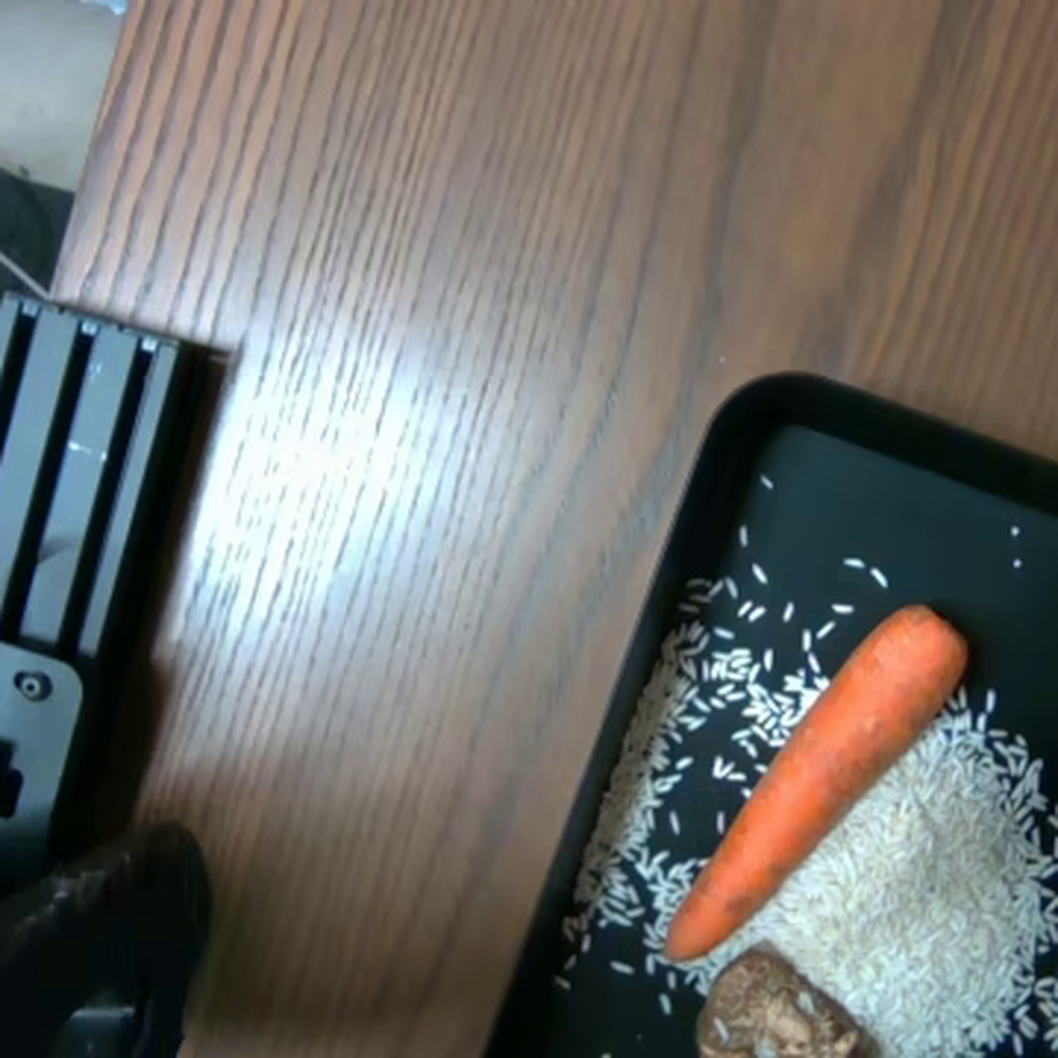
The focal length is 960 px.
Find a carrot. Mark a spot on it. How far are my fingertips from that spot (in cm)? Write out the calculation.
Where the fingertips would meet: pixel (646, 869), depth ≈ 9.5 cm
Carrot: pixel (880, 703), depth ≈ 27.7 cm
Forward = object depth − fingertip depth = 27.7 − 9.5 = 18.2 cm
Right of the fingertips ≈ 6.6 cm
Down from the fingertips ≈ 1.6 cm
Distance = √(forward² + right² + down²) = √(18.2² + 6.6² + 1.6²) = 19.4 cm
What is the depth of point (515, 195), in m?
0.30
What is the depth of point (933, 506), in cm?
29.9
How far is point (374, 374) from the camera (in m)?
0.31
